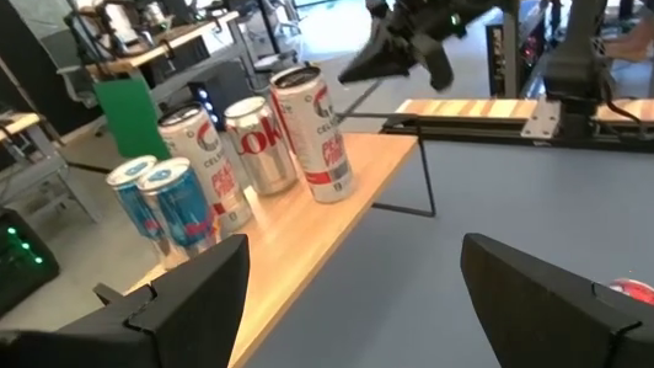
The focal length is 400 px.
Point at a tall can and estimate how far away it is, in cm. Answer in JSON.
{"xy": [187, 129], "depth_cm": 40.7}
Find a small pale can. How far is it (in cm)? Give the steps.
Position in the image: (124, 176)
Endpoints: (130, 161), (137, 228)
Apparent size = sqrt((137 - 130)^2 + (228 - 161)^2) = 67 px
Real size ≈ 6.6 cm
Depth = focal length * real size / apparent size = 400 * 6.6 / 67 = 39.4 cm
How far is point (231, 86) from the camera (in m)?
2.414
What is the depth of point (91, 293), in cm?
172.3
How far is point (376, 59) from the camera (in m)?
0.437
